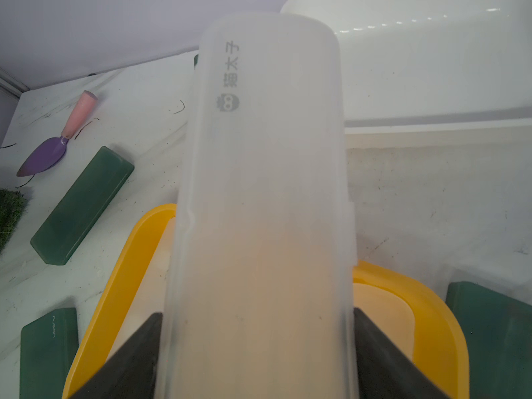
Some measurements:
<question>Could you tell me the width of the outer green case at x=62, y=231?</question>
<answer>Around 2.9 in</answer>
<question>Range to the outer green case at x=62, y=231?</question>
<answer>Around 14.5 in</answer>
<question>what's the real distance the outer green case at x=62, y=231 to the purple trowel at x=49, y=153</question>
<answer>Around 7.8 in</answer>
